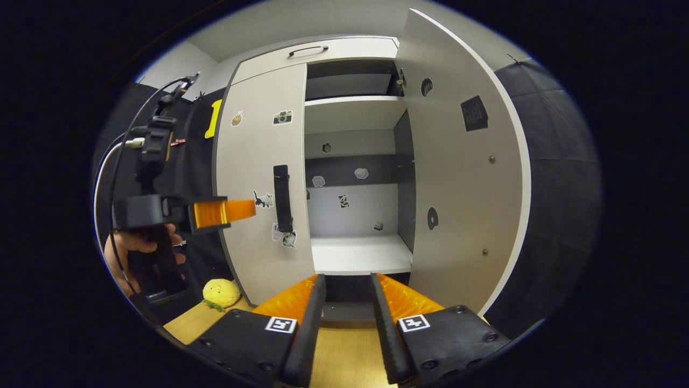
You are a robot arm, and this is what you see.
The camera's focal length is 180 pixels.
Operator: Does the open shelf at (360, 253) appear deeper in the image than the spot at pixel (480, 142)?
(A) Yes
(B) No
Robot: A
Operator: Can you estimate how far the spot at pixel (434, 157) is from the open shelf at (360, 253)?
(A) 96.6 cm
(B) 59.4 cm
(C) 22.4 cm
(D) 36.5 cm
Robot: D
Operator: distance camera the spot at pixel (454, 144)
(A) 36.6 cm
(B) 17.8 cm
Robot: B
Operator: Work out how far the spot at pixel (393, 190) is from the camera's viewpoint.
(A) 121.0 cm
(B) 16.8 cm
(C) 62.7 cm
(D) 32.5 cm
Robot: C
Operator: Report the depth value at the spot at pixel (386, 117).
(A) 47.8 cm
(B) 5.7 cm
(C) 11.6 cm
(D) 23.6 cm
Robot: A
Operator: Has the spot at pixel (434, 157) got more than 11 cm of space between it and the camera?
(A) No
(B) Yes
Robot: B
